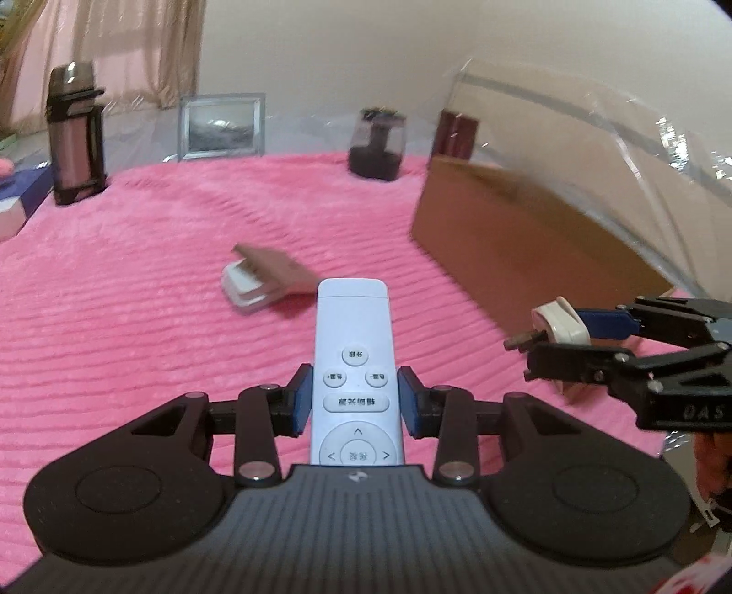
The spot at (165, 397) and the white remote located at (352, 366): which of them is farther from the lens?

spot at (165, 397)

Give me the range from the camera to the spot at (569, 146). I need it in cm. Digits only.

103.7

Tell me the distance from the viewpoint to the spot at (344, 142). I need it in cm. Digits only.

103.1

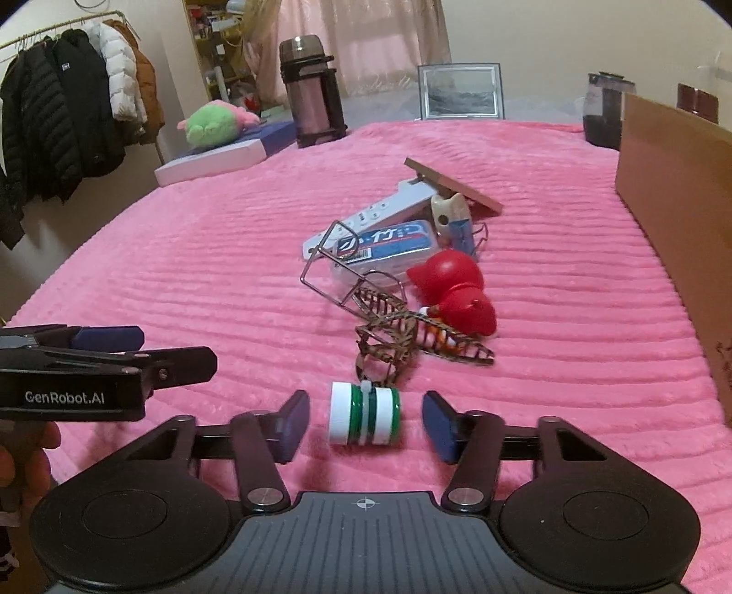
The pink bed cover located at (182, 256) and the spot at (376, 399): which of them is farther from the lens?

pink bed cover located at (182, 256)

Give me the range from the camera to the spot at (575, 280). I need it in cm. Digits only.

22.6

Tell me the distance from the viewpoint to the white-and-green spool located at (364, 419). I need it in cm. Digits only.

15.2

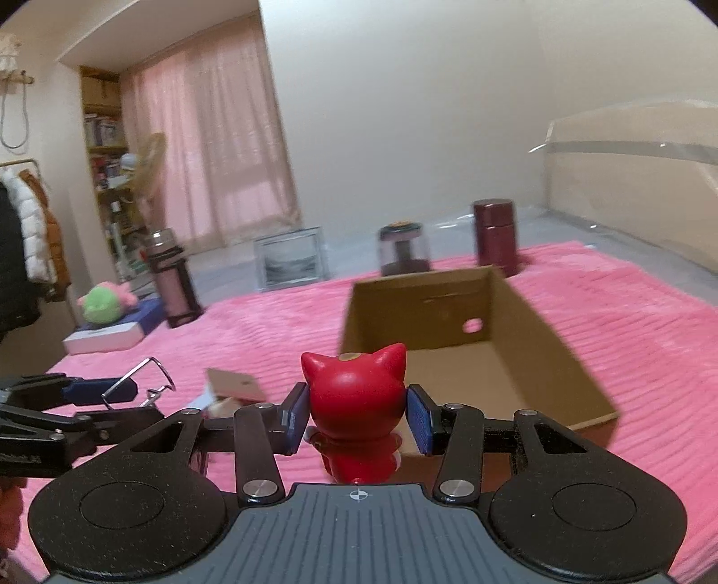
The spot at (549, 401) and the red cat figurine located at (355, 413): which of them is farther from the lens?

spot at (549, 401)

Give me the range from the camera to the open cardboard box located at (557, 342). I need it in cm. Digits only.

27.7

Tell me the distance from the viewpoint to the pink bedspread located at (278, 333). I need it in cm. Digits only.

67.9

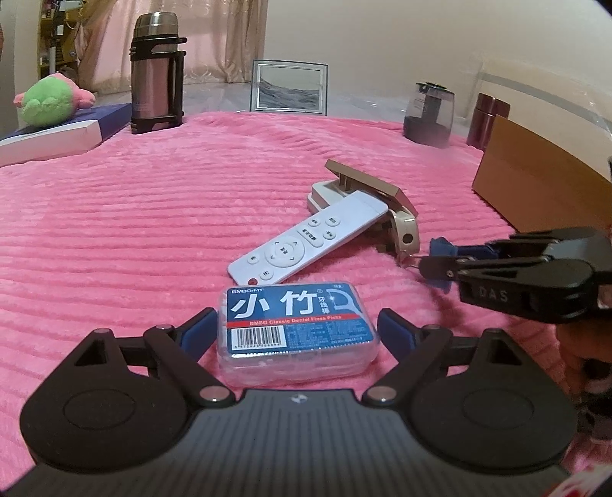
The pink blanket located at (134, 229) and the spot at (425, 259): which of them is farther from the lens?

pink blanket located at (134, 229)

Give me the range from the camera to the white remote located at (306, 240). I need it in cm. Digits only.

22.5

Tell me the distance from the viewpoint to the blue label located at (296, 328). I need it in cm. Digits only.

13.4

